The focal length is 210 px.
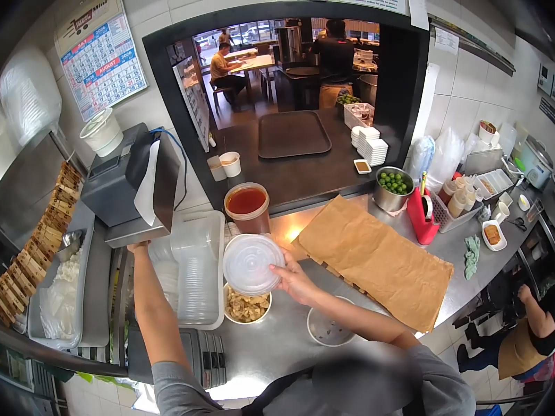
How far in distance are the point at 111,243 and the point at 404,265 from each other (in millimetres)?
863

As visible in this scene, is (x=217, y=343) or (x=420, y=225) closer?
(x=217, y=343)

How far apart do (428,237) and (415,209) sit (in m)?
0.126

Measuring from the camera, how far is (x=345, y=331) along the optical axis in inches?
17.91

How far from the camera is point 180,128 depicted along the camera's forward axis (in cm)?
48.4

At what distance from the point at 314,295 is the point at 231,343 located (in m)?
0.345

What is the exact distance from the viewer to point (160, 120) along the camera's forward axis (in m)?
0.456

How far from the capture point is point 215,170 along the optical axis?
85.5cm

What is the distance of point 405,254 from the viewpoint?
62.8cm

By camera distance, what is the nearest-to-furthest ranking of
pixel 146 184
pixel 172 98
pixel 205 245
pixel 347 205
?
1. pixel 146 184
2. pixel 172 98
3. pixel 205 245
4. pixel 347 205

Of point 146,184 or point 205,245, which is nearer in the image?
point 146,184

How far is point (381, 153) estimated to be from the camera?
0.809 m

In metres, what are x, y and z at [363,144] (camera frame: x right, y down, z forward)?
(0.379, -0.280, 0.862)

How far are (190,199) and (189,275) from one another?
0.243 meters

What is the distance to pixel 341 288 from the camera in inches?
23.81

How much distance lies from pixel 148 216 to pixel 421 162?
898mm

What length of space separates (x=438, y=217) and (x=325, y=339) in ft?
2.050

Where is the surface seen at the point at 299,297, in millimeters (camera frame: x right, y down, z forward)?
(47, 185, 414)

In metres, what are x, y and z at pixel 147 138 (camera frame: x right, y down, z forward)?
(-0.319, -0.173, 0.432)

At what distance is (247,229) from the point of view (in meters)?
0.666

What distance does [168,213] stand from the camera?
16.47 inches

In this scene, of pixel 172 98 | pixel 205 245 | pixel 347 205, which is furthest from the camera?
pixel 347 205

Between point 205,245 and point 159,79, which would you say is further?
point 205,245
